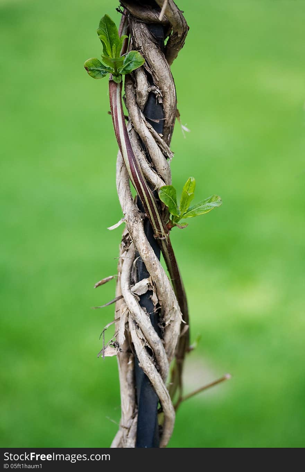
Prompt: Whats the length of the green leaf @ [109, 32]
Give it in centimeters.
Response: 2.4 centimetres

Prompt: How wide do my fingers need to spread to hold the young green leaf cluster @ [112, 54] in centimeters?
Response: 4.3 centimetres

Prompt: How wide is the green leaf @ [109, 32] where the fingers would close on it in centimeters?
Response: 1.2 centimetres

